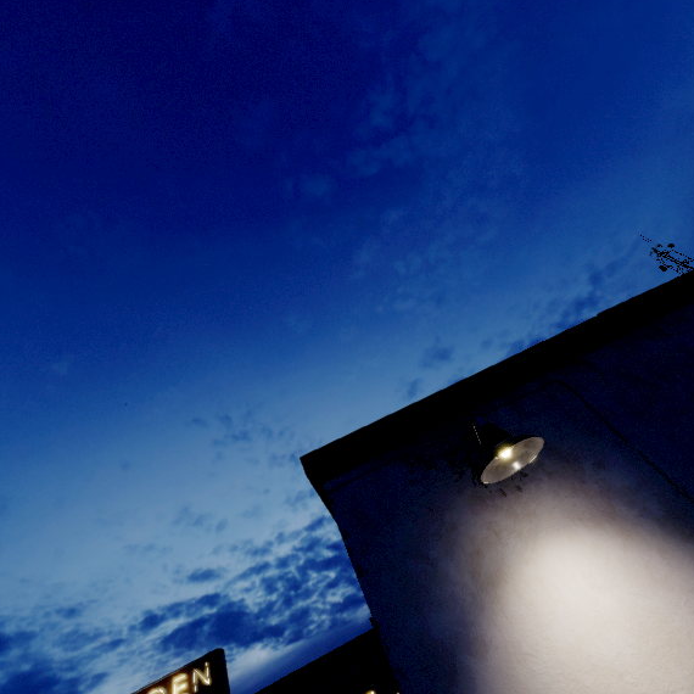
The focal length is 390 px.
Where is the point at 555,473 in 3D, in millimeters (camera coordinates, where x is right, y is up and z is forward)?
(1530, -928, 2812)

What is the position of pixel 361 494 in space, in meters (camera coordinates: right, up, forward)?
(0.11, -1.15, 2.99)

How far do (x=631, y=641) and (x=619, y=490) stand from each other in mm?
887

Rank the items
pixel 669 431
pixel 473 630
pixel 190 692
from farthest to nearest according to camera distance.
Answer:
pixel 190 692, pixel 669 431, pixel 473 630

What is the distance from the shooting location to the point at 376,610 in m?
2.46

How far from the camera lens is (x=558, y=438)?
2.98 meters

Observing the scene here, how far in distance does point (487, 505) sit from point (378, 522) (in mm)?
796

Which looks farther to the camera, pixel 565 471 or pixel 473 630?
pixel 565 471

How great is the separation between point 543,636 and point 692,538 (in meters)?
1.13

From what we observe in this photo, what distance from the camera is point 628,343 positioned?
11.2 ft

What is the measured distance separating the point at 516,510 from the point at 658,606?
856 mm

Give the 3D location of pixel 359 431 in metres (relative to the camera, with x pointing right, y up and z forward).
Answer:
(0.11, -0.72, 3.28)

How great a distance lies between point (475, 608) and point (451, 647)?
261 millimetres

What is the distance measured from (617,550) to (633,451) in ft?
2.49

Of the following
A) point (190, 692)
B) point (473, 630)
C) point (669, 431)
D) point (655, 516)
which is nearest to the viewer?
point (473, 630)

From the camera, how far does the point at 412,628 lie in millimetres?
2362

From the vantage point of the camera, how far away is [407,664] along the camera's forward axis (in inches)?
88.7

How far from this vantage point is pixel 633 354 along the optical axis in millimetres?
3343

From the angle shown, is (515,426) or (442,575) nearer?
(442,575)

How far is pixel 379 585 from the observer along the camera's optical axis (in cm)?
256

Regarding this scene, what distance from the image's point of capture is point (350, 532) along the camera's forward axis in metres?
2.82

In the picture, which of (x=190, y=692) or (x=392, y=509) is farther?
(x=190, y=692)

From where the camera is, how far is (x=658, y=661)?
2.05 m
